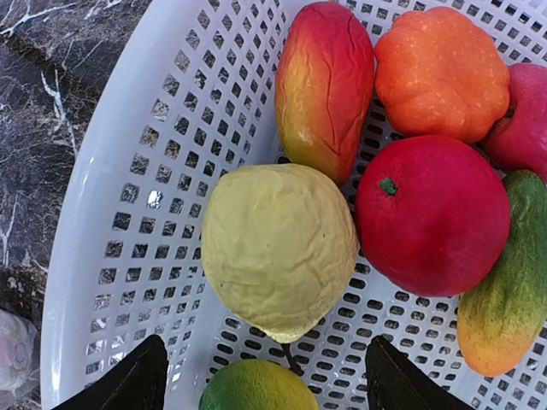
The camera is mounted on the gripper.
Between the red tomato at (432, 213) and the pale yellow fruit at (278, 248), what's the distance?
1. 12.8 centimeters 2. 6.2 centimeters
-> 2
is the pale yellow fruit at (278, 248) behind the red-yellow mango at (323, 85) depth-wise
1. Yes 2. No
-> 2
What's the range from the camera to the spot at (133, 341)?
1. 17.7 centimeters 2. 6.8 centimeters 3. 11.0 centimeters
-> 3
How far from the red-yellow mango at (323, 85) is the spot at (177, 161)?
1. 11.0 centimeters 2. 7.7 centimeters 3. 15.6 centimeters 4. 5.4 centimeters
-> 2
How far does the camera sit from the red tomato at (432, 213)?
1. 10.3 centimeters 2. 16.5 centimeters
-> 1
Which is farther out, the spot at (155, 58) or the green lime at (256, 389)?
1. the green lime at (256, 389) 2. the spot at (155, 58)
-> 1
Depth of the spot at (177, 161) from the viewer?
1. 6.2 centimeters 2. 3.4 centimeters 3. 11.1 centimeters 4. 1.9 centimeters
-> 3
